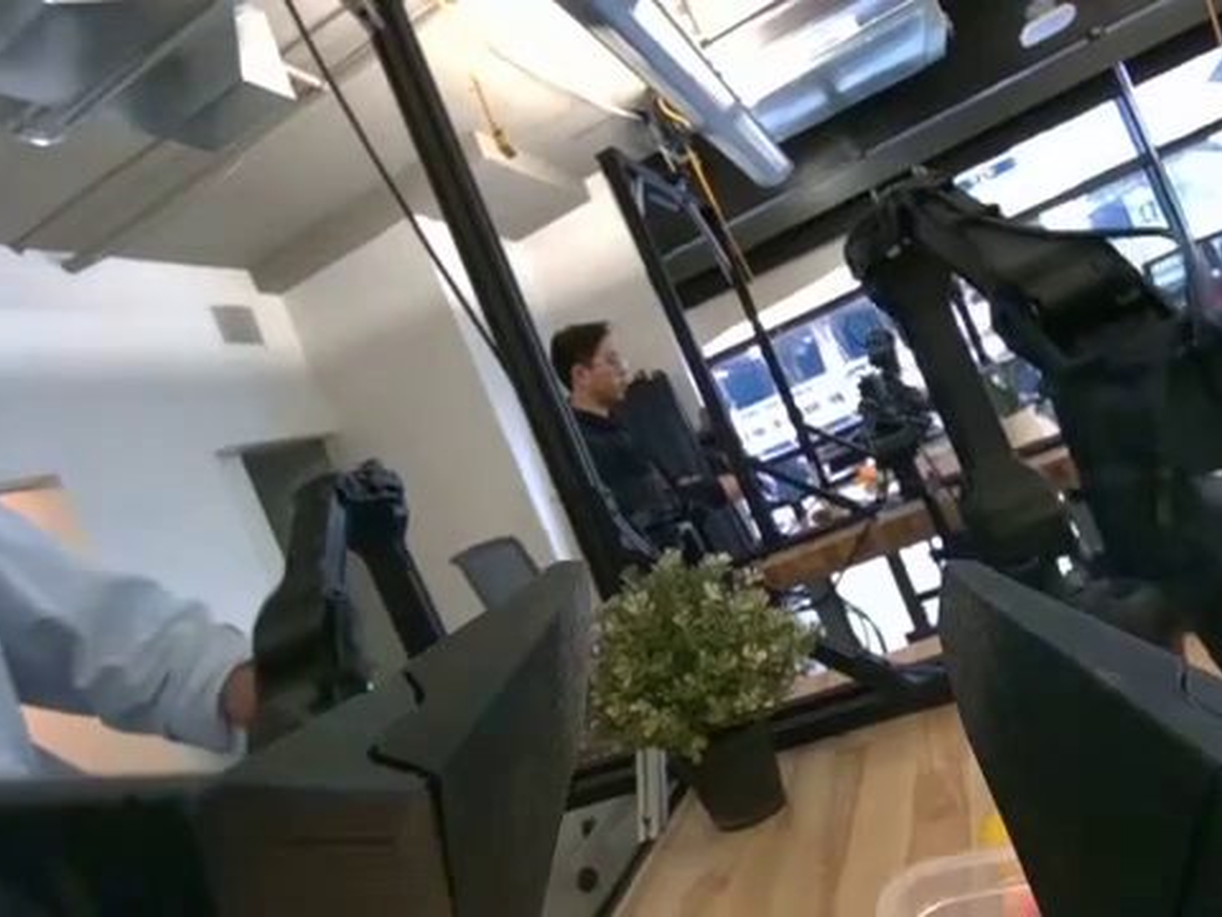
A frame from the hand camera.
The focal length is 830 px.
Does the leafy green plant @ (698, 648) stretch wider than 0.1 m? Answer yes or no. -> yes
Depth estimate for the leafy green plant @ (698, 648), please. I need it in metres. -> approximately 0.627 m
